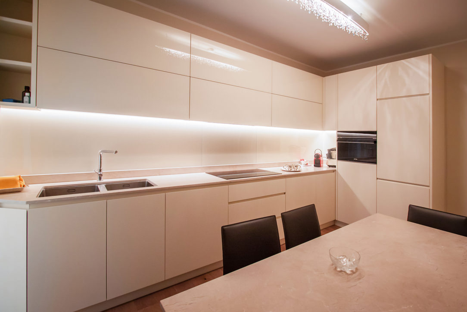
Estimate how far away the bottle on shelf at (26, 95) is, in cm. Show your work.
Edge pixels: (26, 85), (26, 103)
Actual size ≈ 13.8 cm
Apparent size = 103 − 85 = 18 px
Focal length ≈ 220 px
Depth = focal length × actual size / apparent size = 220 × 13.8 / 18 = 168.7 cm
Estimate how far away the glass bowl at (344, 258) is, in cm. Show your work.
Edge pixels: (330, 257), (360, 257)
Actual size ≈ 14.5 cm
Apparent size = 360 − 330 = 30 px
Depth = focal length × actual size / apparent size = 220 × 14.5 / 30 = 106.3 cm
